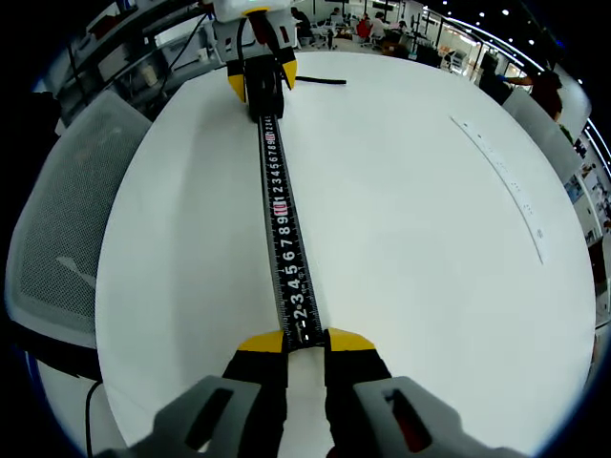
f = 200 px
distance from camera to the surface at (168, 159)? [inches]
8.5 in
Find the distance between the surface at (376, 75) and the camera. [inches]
13.0 in
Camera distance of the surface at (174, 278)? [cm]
14.6 cm
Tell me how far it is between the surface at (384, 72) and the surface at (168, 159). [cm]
49.6 cm
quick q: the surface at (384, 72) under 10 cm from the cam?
no
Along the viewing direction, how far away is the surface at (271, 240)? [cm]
14.0 cm
